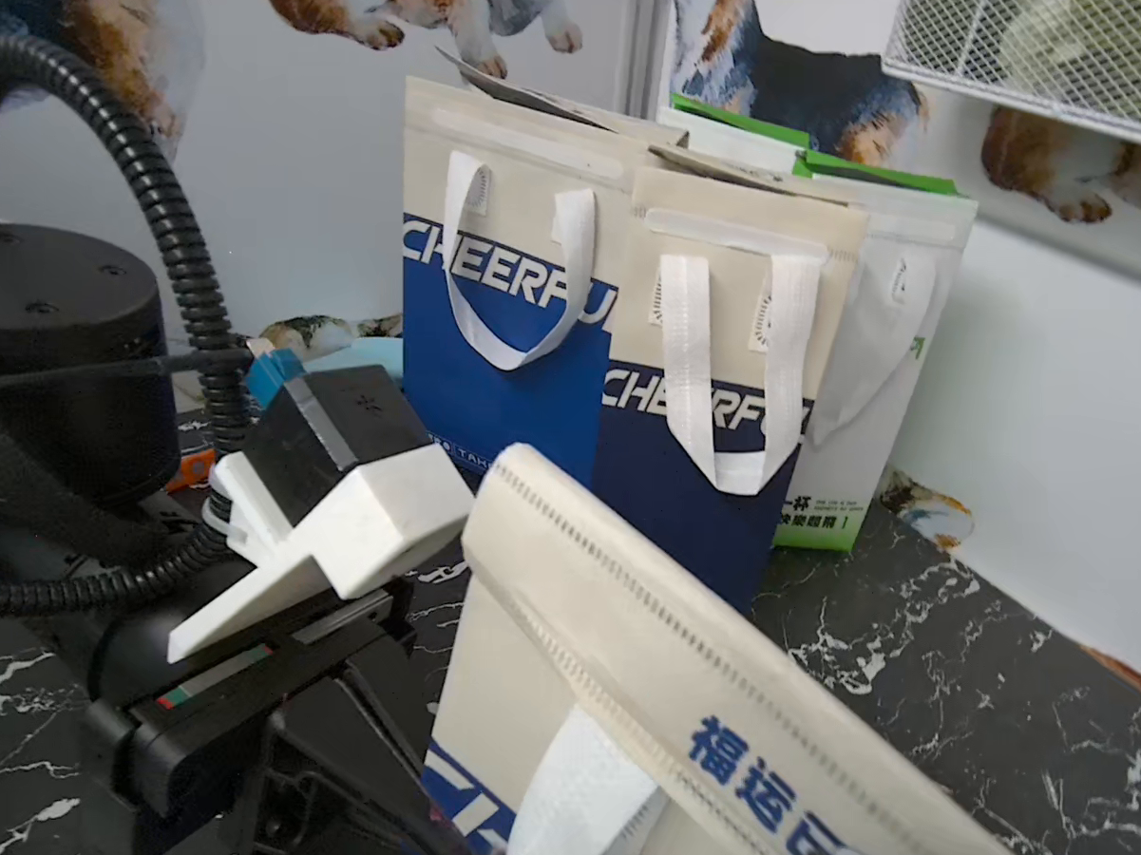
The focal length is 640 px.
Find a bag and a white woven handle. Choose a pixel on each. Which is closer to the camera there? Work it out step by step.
Bag: at (743, 255), depth ≈ 31.7 cm
White woven handle: at (572, 226), depth ≈ 40.8 cm
Comparison: 31.7 < 40.8
Answer: bag
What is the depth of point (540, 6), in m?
0.65
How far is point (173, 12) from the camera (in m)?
0.49
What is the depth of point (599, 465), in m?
0.37
